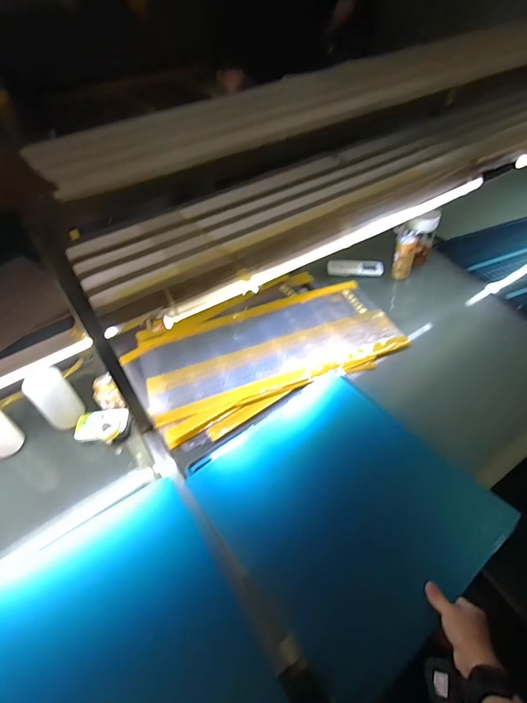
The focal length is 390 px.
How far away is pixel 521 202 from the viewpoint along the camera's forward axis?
5.747 feet

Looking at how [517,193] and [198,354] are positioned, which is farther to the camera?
[517,193]

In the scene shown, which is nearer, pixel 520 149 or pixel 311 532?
pixel 311 532

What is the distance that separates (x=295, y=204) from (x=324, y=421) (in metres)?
0.523

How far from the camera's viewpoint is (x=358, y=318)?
1.038 m

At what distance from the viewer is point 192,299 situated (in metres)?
0.700

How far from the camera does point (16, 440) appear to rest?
2.684 feet

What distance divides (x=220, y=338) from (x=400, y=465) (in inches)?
21.30

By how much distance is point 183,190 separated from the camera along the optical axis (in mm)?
972

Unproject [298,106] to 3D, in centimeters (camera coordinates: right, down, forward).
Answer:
(6.7, -47.5, 75.5)

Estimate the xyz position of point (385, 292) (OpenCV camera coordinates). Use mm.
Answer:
(386, -187, 1233)

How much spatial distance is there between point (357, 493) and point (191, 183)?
84.1cm

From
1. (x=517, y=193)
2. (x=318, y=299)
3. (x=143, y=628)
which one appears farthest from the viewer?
(x=517, y=193)

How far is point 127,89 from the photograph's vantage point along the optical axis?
6.708ft

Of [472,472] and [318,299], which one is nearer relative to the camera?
[472,472]

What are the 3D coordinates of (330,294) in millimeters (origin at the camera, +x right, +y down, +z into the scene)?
(191, -162, 1104)

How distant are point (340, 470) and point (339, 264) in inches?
24.13

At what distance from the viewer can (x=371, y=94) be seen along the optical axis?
0.769 m

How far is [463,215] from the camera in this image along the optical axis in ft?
6.273

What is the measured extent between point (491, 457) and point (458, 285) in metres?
0.709

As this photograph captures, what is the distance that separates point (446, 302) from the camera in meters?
1.329

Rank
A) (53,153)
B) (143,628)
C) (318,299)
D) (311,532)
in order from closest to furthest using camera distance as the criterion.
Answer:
(53,153)
(143,628)
(311,532)
(318,299)

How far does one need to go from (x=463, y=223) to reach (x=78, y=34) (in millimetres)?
2019
